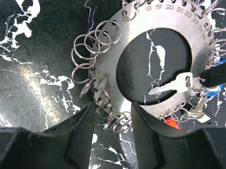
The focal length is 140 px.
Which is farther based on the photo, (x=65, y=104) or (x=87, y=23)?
(x=65, y=104)

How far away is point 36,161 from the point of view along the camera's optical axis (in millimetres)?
41

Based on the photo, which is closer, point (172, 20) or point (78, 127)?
point (78, 127)

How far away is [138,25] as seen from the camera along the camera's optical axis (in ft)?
0.406

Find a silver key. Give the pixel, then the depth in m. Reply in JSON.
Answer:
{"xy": [173, 85], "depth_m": 0.161}

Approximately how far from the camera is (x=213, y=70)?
5.69 inches

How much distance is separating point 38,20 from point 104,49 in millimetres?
58

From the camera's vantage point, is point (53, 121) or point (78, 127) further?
point (53, 121)

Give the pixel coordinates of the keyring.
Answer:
(106, 70)

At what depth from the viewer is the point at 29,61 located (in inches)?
4.69

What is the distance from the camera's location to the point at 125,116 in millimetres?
169

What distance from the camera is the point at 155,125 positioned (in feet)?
0.268

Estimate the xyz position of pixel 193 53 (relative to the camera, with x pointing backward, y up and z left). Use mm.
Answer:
(-151, 36, -88)

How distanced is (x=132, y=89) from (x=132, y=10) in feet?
0.256

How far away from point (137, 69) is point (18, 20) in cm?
11.1

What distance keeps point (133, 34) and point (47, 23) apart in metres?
0.073

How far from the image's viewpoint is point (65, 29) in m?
0.114

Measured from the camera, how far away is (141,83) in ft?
0.506

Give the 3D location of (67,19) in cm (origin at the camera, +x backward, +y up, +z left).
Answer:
(-11.2, 5.4, 3.8)
